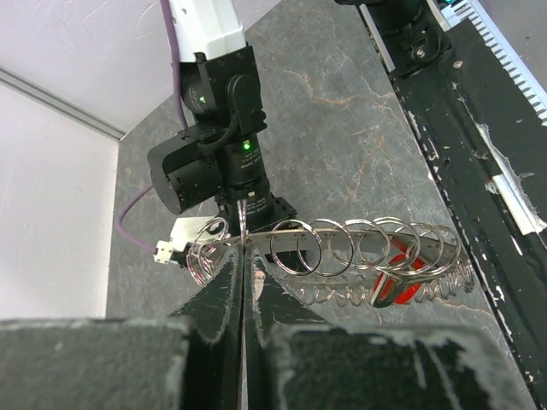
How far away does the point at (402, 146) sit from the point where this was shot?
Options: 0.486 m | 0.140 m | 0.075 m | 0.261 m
0.486 m
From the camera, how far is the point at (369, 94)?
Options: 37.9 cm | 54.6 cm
54.6 cm
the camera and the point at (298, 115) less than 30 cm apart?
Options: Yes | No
No
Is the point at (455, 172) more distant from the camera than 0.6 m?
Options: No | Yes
No
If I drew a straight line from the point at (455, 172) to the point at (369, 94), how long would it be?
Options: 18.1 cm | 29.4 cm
18.1 cm
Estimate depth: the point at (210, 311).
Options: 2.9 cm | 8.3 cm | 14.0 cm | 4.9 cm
8.3 cm
